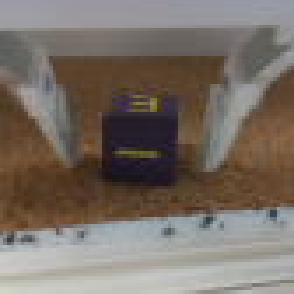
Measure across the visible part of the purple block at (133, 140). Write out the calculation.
Physical size ≈ 3.3 cm
Edges: (103, 140), (176, 140)
Apparent size = 176 - 103 = 73 px
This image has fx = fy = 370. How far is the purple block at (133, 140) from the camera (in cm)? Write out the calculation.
Distance = focal length · physical size / apparent size = 370 · 3.3 / 73 = 16.7 cm
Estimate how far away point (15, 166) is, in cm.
18.9
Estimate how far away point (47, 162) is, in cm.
19.3
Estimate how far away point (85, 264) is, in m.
0.146
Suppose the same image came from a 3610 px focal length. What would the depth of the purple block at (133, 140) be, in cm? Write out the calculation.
Distance = focal length · physical size / apparent size = 3610 · 3.3 / 73 = 163.2 cm
